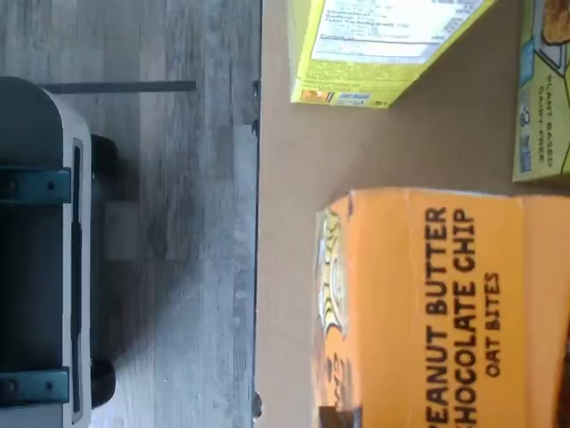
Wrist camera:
Estimate depth: the grey floor at (133, 223). Maybe 99.2 centimetres.
Depth-wise, pixel (119, 198) or pixel (462, 113): which comes first? Looks like pixel (462, 113).
From the camera's point of view, is pixel (274, 144) more than 40 centimetres away? True or false? False.
camera to pixel (20, 349) distance pls Maybe 65.8 centimetres.
